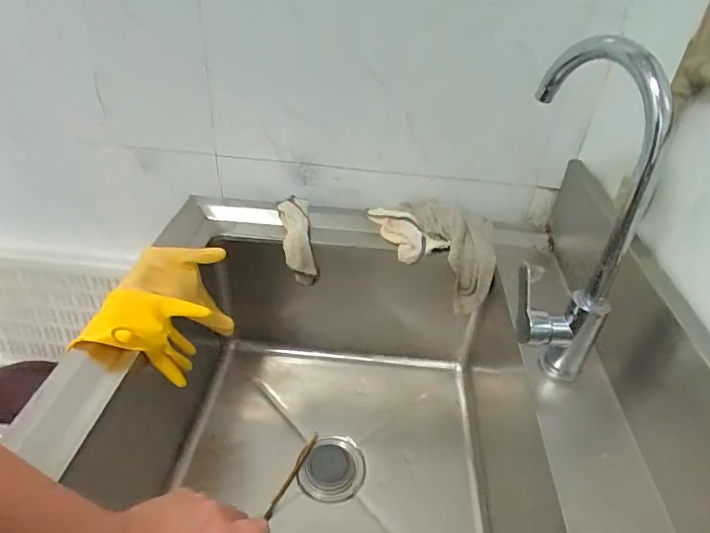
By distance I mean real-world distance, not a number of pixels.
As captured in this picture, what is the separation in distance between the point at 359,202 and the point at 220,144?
0.29 metres

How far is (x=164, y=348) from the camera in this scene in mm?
652

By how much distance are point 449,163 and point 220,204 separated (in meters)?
0.46

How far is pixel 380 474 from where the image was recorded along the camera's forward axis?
803mm

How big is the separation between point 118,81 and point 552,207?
0.81 m

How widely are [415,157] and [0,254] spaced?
37.61 inches

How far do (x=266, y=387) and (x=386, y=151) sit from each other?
1.650ft

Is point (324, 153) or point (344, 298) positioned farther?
point (344, 298)

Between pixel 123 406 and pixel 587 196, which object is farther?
pixel 587 196

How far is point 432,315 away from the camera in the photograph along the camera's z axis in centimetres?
95.8

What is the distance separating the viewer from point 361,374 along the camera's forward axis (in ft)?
3.15

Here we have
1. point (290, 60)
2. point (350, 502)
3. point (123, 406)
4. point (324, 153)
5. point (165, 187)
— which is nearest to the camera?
point (290, 60)

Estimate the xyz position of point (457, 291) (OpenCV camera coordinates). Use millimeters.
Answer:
(186, 46, 865)

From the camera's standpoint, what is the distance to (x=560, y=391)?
60.3 centimetres

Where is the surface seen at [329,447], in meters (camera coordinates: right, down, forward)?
(-0.045, 0.319, 0.837)

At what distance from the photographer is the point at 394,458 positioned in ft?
2.72

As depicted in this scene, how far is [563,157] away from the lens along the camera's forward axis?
942mm

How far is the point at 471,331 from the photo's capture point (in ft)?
3.06

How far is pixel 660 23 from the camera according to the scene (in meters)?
0.79

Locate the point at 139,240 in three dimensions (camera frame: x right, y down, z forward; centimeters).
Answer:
(-48.5, -5.9, 106.8)

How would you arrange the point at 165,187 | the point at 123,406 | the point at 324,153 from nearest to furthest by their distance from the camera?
the point at 123,406
the point at 324,153
the point at 165,187

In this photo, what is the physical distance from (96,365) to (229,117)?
0.43 m
